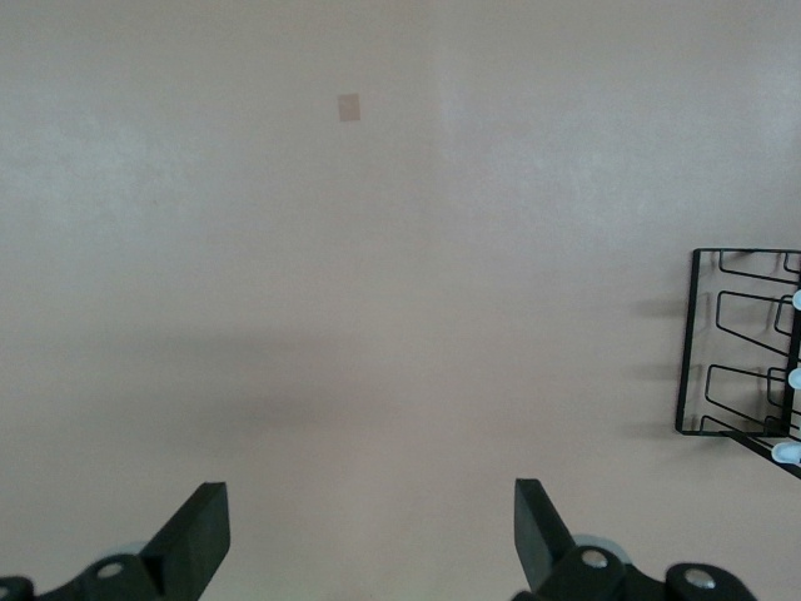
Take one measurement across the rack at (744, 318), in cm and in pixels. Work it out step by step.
Real span ≈ 23.1 cm
Edge pixels: (737, 248), (737, 441)
Span in pixels = 441 - 248 = 193 px
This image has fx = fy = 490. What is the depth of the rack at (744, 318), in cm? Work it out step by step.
Distance from the camera = focal length * real span / span in pixels = 490 * 23.1 / 193 = 58.6 cm
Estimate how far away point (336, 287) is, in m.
0.580
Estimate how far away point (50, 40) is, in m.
0.547
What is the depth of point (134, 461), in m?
0.612
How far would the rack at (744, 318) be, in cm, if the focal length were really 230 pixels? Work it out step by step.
Distance from the camera = focal length * real span / span in pixels = 230 * 23.1 / 193 = 27.5 cm
